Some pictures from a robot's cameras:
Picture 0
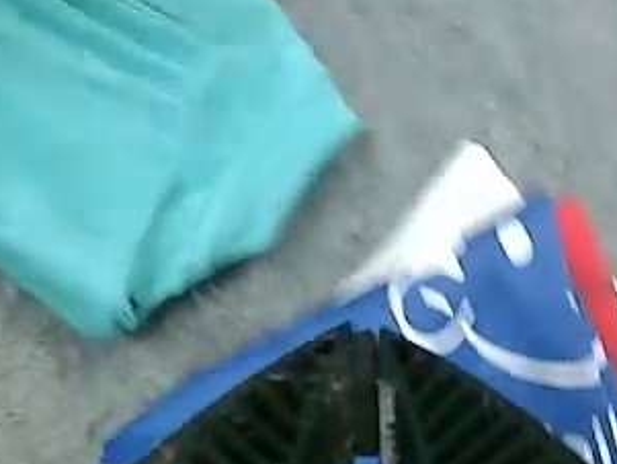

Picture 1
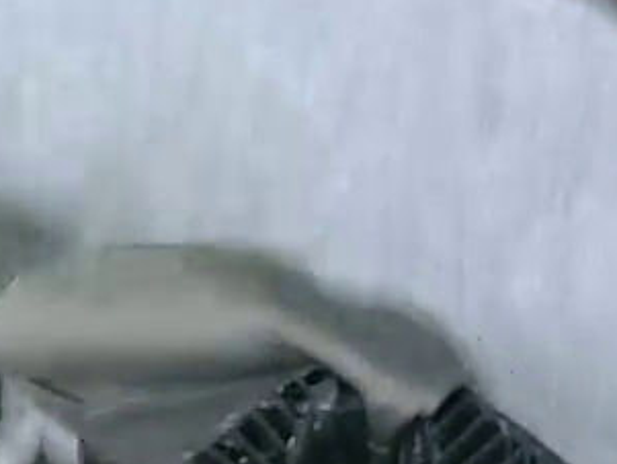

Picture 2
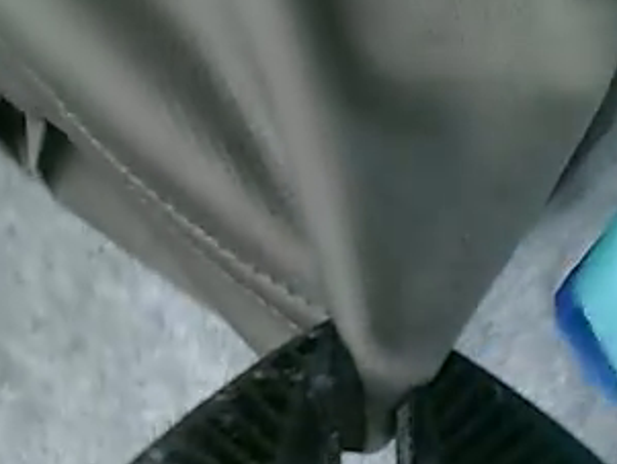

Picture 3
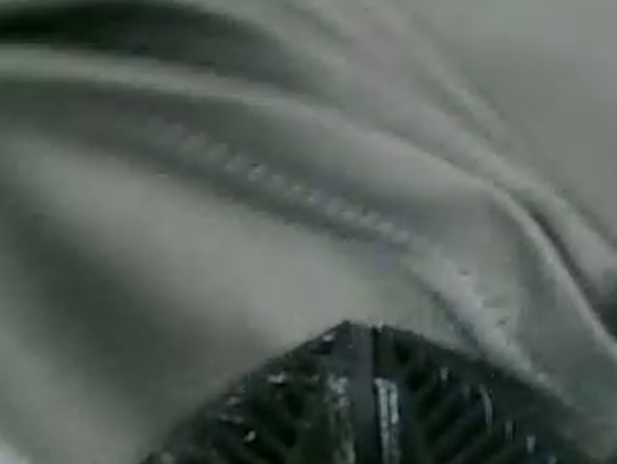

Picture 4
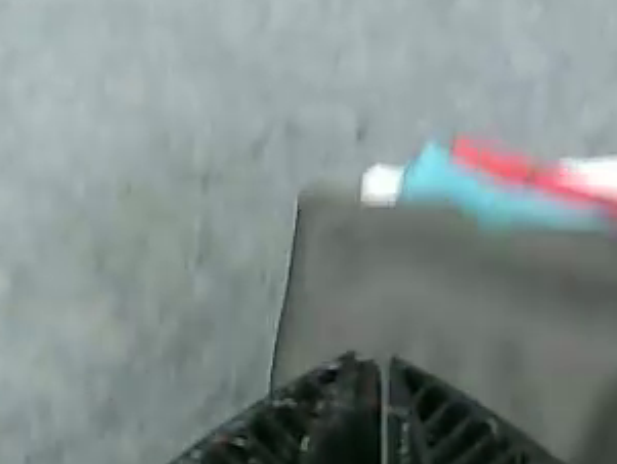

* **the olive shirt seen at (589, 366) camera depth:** 289 mm.
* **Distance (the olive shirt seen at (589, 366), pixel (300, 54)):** 203 mm.
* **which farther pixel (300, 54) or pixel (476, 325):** Pixel (300, 54).
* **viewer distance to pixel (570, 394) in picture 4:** 285 mm.
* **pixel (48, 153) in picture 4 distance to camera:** 400 mm.
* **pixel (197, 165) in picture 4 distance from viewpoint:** 396 mm.
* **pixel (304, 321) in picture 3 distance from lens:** 125 mm.
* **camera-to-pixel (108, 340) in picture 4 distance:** 363 mm.
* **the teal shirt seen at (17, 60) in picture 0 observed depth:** 291 mm.
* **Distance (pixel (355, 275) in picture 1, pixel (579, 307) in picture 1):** 80 mm.
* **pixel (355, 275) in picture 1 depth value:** 330 mm.
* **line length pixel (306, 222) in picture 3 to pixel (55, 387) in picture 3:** 40 mm.
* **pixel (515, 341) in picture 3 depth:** 122 mm.
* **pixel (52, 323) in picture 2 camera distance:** 221 mm.
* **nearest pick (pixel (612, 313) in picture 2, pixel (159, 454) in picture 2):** Pixel (159, 454) in picture 2.
